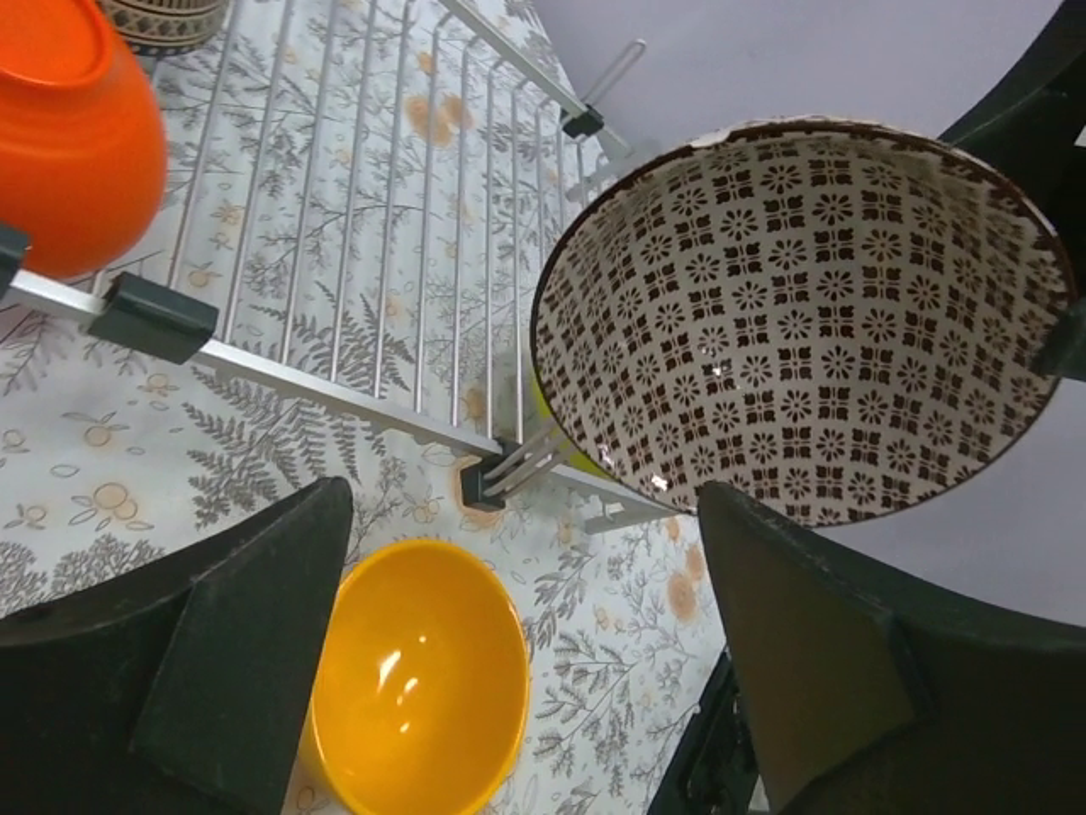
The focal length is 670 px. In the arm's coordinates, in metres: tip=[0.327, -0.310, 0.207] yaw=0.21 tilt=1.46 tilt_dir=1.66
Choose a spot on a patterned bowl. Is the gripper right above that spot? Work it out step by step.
Patterned bowl: pixel (801, 313)
Going straight down, the gripper lands at: (182, 621)
Offset right in the image ≈ 0.055 m
Offset up in the image ≈ 0.056 m
Image right, in the arm's axes = (cos(yaw), sin(yaw)) = (cos(0.21), sin(0.21)) = (0.978, 0.208)
Image up, in the arm's axes = (-sin(yaw), cos(yaw)) = (-0.208, 0.978)
Move = offset right × image right + offset up × image up = 0.055 × (0.978, 0.208) + 0.056 × (-0.208, 0.978) = (0.042, 0.066) m
New position = tip + move = (0.327, -0.310) + (0.042, 0.066) = (0.369, -0.244) m
Distance to move = √(0.042² + 0.066²) = 0.078 m
Lined up (within 0.02 m)? 0.078 ≥ 0.02, so no
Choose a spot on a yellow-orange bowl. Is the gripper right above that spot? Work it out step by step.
Yellow-orange bowl: pixel (416, 717)
Going straight down, the gripper lands at: (182, 621)
Offset right in the image ≈ 0.101 m
Offset up in the image ≈ -0.028 m
Image right, in the arm's axes = (cos(yaw), sin(yaw)) = (cos(0.21), sin(0.21)) = (0.978, 0.208)
Image up, in the arm's axes = (-sin(yaw), cos(yaw)) = (-0.208, 0.978)
Move = offset right × image right + offset up × image up = 0.101 × (0.978, 0.208) + (-0.028) × (-0.208, 0.978) = (0.105, -0.006) m
New position = tip + move = (0.327, -0.310) + (0.105, -0.006) = (0.432, -0.316) m
Distance to move = √(0.105² + (-0.006)²) = 0.105 m
Lined up (within 0.02 m)? 0.105 ≥ 0.02, so no
